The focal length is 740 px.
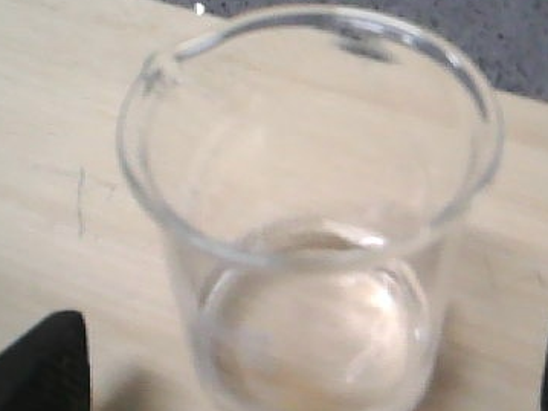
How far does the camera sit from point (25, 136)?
0.603ft

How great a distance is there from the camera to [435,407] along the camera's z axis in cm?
13.3

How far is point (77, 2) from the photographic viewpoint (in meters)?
0.220

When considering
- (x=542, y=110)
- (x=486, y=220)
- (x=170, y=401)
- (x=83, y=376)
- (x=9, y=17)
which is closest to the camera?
(x=83, y=376)

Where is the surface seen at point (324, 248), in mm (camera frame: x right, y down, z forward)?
(11, 9, 157)

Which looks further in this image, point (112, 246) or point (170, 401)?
point (112, 246)

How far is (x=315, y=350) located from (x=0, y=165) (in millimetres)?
87

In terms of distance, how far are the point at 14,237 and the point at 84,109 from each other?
41 mm

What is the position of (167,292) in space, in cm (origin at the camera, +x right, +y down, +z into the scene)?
(-2.1, 1.7, 15.2)

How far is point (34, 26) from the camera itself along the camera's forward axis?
0.212 metres

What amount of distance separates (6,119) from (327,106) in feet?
0.258

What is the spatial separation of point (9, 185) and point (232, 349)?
2.66 inches

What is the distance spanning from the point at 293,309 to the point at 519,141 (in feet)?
0.234

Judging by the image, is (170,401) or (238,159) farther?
(238,159)

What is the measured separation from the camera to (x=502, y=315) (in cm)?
14.5

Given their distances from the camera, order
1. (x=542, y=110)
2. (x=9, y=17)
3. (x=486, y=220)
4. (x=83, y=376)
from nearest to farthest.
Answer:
(x=83, y=376)
(x=486, y=220)
(x=542, y=110)
(x=9, y=17)

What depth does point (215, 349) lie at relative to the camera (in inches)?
5.64

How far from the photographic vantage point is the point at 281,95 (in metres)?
0.190

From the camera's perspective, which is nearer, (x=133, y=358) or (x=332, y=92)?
(x=133, y=358)

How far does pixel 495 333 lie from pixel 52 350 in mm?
82

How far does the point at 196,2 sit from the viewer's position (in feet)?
0.821

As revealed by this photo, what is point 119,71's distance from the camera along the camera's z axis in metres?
0.199

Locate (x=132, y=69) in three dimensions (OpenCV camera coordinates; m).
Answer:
(-0.037, -0.036, 0.199)
